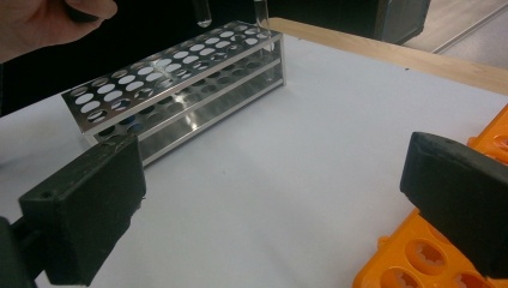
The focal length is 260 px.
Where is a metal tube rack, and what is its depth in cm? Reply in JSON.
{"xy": [159, 100], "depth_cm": 25.8}
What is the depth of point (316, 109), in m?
0.317
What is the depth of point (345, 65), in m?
0.385
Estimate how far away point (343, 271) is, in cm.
17.9
